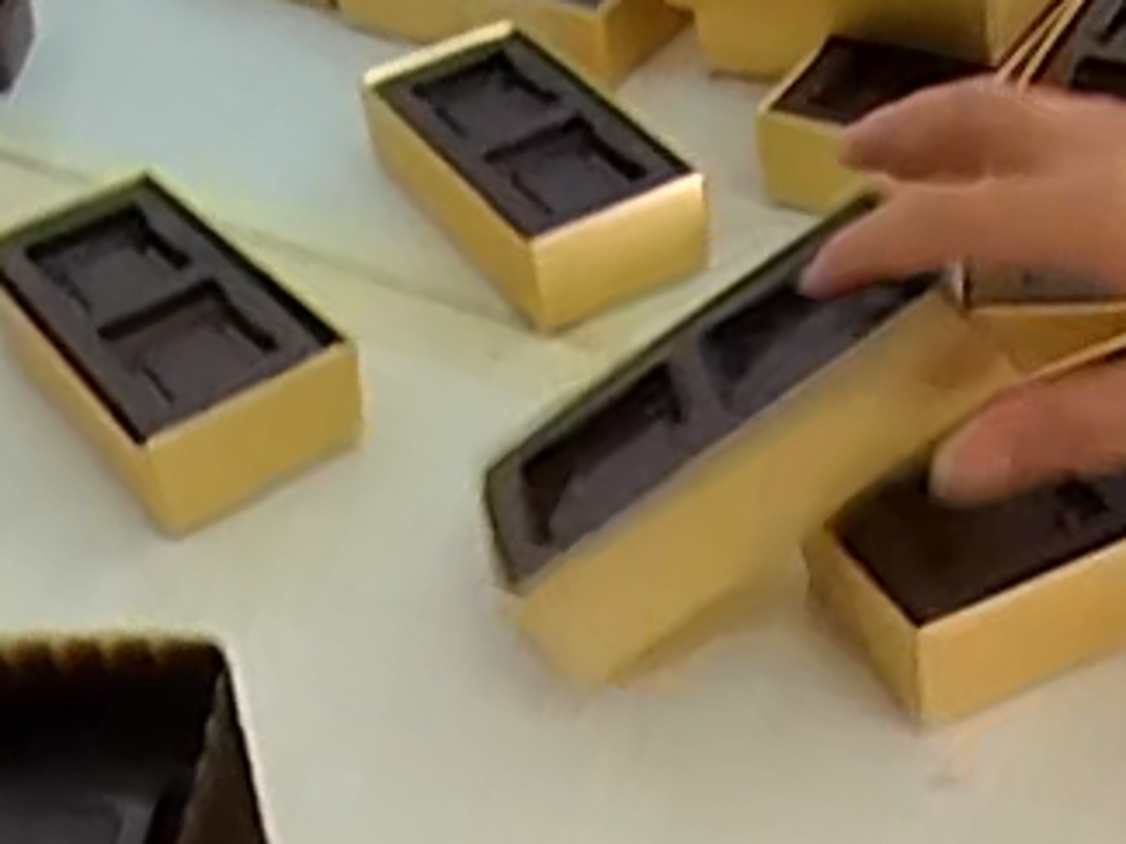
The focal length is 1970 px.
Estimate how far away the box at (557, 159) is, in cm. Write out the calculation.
Edge pixels: (423, 47), (651, 290)
Real size: about 9.8 cm
Size in pixels = sqrt((651 - 423)^2 + (290 - 47)^2) = 333 px
Distance = focal length * real size / size in pixels = 1970 * 9.8 / 333 = 58.0 cm
